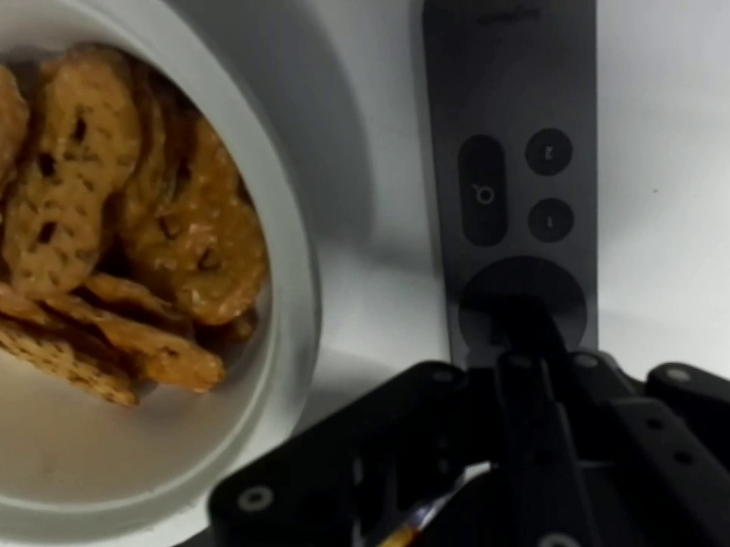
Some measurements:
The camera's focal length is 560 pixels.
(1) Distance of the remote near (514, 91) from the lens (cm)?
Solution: 14.9 centimeters
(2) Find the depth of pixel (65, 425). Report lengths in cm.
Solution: 18.3 centimeters
